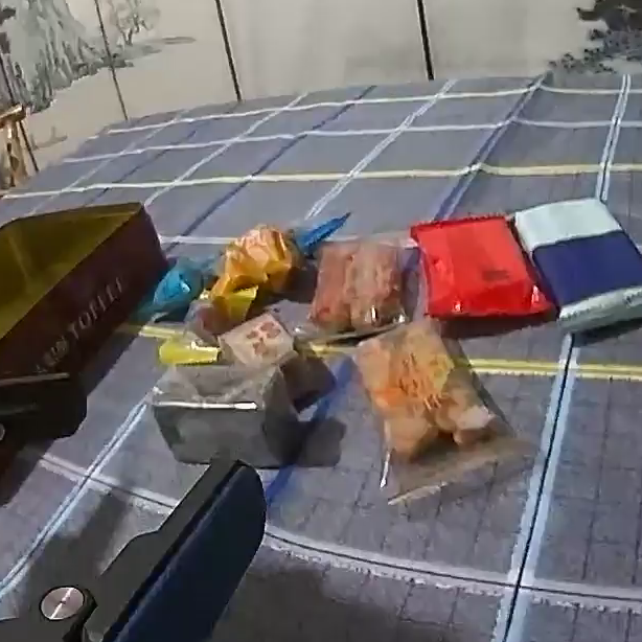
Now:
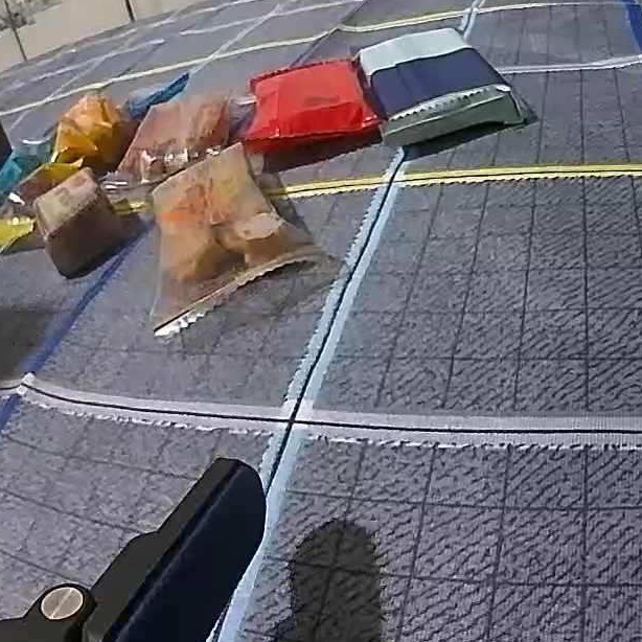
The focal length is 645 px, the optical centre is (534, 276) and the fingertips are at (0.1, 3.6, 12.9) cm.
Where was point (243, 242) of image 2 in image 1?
[457, 428]
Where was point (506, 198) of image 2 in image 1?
out of view
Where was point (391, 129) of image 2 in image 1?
[565, 321]
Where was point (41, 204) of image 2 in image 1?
[230, 343]
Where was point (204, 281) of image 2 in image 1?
[422, 458]
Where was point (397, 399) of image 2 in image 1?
[599, 574]
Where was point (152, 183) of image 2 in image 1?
[340, 338]
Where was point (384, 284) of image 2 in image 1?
[576, 474]
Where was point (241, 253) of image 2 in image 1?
[451, 434]
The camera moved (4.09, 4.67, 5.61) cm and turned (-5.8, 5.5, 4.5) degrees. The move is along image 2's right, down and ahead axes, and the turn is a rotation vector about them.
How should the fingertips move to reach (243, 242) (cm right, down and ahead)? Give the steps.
In image 1: (457, 428)
Lens distortion: too large to triangulate
Depth by eye ≈ 18.2 cm
Right of the camera ≈ -8.8 cm
Down from the camera ≈ -1.0 cm
Offset = (right, down, depth) - fingertips = (-8.8, -1.0, 18.2) - (0.1, 3.6, 12.9) = (-8.9, -4.6, 5.3) cm
Between the fingers? no
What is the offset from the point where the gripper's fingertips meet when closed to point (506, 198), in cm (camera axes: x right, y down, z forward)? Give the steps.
In image 1: out of view, so can't triangulate
Depth by eye ≈ 21.2 cm
Right of the camera = (x - centre x) · depth / focal length = (506 - 534) · 21.2 / 645 = -0.9 cm
Down from the camera = (y - centre y) · depth / focal length = (198 - 276) · 21.2 / 645 = -2.6 cm
Offset = (right, down, depth) - fingertips = (-0.9, -2.6, 21.2) - (0.1, 3.6, 12.9) = (-1.0, -6.2, 8.3) cm
Between the fingers? no
